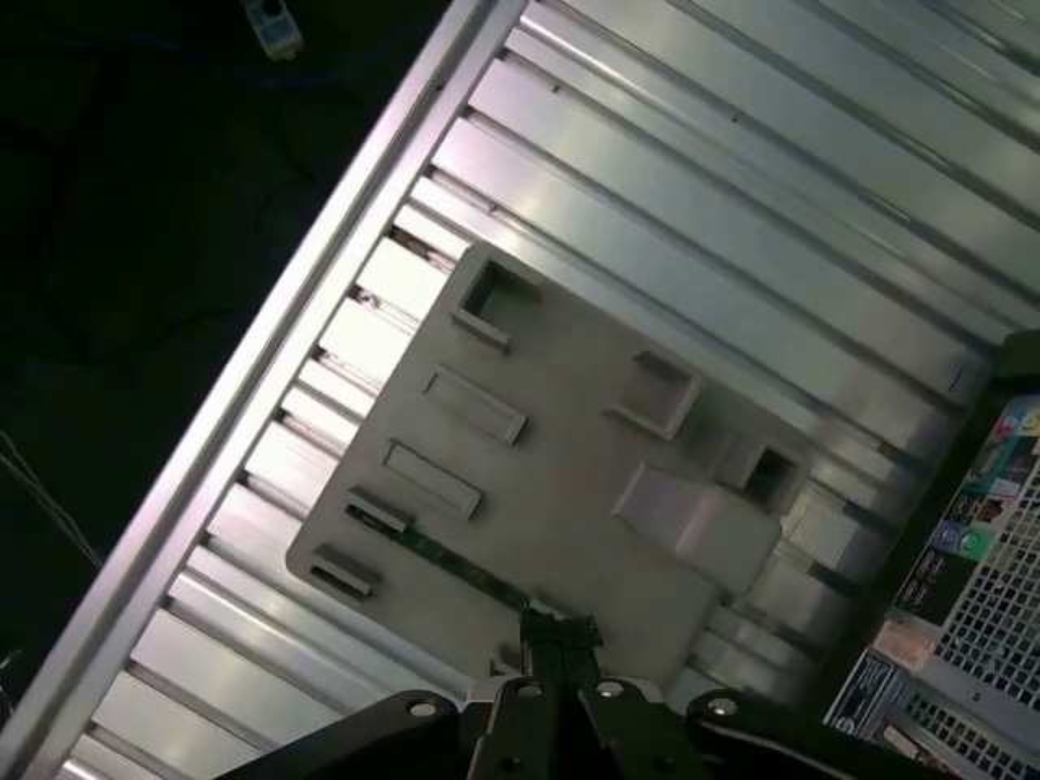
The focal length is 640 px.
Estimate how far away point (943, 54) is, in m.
0.365
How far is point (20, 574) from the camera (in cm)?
115.7
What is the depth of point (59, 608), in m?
1.154
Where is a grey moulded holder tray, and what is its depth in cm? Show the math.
Pixel: (467, 511)
Edge pixels: (377, 400), (718, 602)
Apparent size = √((718 - 377)² + (602 - 400)²) = 396 px
Physical size ≈ 21.7 cm
Distance = focal length × physical size / apparent size = 640 × 21.7 / 396 = 35.1 cm
